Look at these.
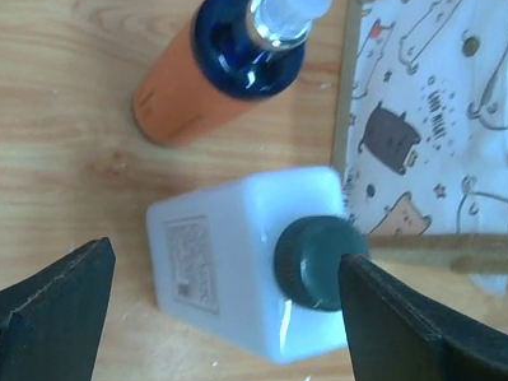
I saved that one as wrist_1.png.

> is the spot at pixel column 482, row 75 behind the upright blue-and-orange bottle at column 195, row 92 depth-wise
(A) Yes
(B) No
(A)
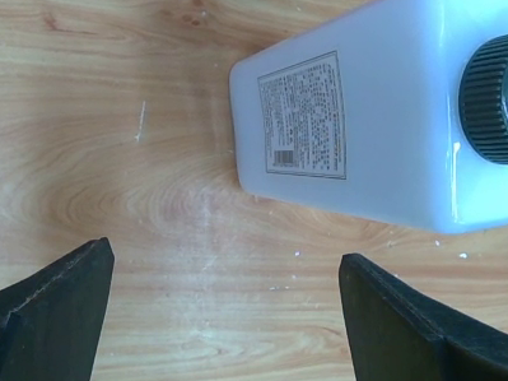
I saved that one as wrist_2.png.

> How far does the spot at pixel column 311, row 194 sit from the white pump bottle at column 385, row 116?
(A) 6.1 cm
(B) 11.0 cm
(A)
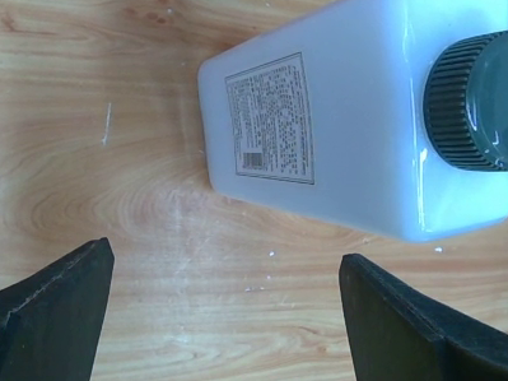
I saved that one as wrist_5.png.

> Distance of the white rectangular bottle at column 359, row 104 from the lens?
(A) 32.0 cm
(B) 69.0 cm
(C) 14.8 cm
(C)
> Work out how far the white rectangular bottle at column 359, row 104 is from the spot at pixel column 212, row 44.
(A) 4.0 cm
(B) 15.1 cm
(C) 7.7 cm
(B)
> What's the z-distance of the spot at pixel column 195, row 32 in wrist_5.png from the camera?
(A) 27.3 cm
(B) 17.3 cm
(A)
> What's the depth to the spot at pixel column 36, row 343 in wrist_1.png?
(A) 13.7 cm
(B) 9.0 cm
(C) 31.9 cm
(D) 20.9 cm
(B)
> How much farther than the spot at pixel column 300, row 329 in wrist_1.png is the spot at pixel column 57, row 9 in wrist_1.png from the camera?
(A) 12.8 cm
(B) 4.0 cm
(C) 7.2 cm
(A)
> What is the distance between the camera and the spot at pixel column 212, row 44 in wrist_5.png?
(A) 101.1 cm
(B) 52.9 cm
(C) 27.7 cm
(C)
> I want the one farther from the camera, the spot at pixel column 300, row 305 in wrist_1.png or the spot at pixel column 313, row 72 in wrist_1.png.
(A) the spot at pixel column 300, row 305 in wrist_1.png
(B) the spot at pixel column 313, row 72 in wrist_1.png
(B)
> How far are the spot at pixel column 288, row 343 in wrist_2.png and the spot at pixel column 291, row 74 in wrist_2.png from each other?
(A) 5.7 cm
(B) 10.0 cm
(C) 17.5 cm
(C)
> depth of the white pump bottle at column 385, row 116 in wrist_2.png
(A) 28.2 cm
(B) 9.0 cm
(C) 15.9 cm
(C)
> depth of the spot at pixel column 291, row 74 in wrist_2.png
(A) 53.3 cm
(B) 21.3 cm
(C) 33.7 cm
(B)
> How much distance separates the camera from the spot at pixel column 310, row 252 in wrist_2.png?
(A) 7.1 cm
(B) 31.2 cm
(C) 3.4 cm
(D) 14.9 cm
(B)
